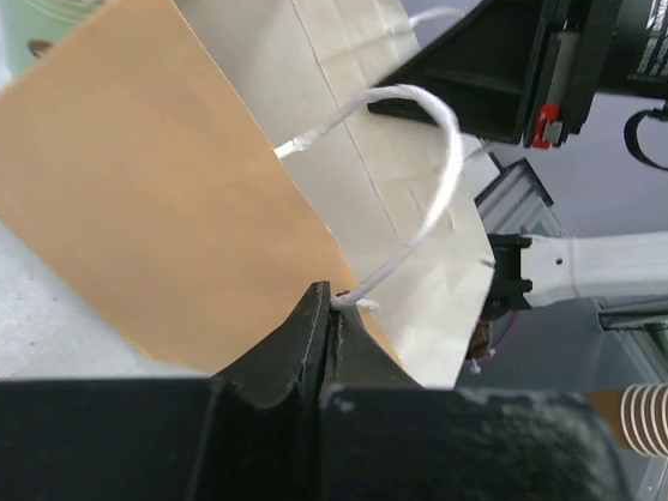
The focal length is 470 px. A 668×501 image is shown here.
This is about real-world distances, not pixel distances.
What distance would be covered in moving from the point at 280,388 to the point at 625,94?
0.691ft

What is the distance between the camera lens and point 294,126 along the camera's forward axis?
28.4cm

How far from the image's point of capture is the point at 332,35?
0.249 meters

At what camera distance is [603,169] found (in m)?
0.683

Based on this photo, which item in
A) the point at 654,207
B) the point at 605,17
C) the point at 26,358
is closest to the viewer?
the point at 605,17

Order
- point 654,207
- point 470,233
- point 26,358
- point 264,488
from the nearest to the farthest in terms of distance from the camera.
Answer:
point 264,488
point 470,233
point 26,358
point 654,207

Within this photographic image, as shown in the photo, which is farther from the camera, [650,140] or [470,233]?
[650,140]

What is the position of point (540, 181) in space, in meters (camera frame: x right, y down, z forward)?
(0.342, -0.114, 0.767)

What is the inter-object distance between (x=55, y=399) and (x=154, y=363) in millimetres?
431

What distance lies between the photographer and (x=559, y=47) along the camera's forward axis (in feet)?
0.605

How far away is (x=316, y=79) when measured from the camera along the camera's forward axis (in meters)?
0.265

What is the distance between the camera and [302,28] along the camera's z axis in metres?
0.253

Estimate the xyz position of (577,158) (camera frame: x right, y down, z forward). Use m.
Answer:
(0.371, -0.140, 0.702)

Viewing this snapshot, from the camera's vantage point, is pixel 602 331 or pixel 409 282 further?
pixel 602 331

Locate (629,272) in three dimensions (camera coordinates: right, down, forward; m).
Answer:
(0.269, 0.020, 0.419)

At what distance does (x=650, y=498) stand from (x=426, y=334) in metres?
0.694

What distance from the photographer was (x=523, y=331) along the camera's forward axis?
67.5cm

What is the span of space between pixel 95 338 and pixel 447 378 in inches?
12.25

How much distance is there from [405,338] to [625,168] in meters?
0.566

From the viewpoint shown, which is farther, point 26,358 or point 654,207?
point 654,207

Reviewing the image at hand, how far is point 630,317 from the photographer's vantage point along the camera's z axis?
0.737 metres

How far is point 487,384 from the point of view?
24.37 inches

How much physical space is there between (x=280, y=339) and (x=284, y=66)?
0.686 ft
